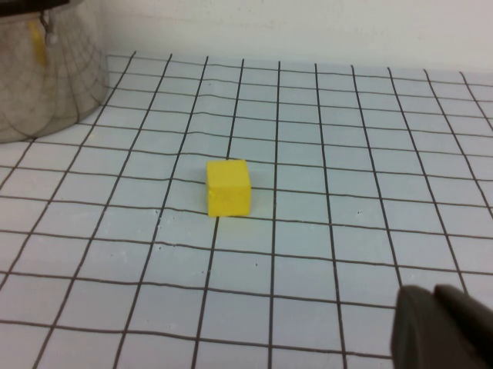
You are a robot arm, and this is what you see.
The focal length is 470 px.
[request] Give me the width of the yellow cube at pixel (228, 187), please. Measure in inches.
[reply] 1.5 inches
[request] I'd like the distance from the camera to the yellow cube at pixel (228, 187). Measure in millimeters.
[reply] 395 millimeters
